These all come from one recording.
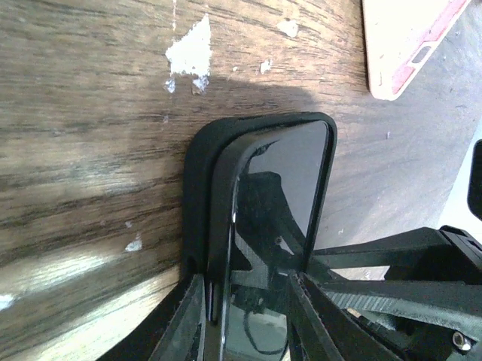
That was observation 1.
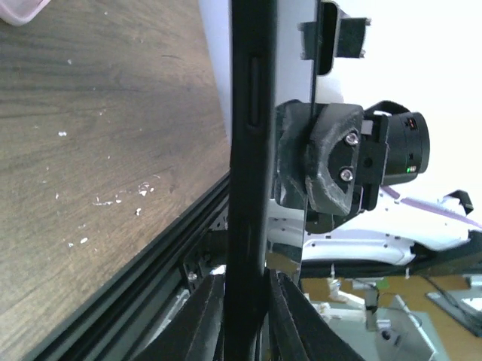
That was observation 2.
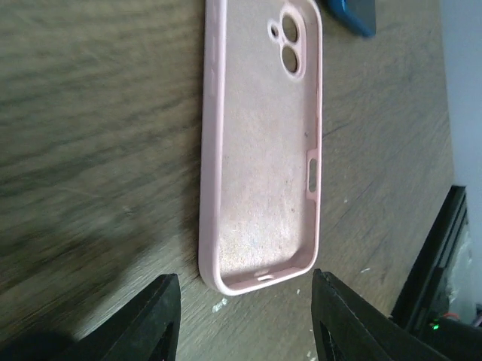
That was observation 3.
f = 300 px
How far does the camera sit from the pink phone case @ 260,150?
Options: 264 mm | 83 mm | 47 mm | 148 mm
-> 148 mm
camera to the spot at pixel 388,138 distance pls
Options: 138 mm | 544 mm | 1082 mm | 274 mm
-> 274 mm
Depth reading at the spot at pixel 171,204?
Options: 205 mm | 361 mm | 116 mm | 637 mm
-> 116 mm
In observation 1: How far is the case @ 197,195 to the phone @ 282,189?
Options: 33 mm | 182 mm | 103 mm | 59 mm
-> 33 mm
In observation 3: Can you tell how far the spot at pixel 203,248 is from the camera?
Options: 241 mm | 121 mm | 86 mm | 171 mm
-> 121 mm
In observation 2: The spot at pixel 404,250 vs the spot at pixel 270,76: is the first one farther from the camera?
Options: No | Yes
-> Yes
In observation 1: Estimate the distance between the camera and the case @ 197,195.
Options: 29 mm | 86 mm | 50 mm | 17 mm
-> 86 mm
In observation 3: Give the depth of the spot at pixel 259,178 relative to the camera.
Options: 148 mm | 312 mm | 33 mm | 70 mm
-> 148 mm
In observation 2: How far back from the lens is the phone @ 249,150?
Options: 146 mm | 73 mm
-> 73 mm
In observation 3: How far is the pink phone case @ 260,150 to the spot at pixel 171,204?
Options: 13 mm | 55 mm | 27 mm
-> 55 mm
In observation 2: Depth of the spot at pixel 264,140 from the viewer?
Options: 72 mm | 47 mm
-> 72 mm
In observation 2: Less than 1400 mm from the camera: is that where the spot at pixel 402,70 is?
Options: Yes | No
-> Yes
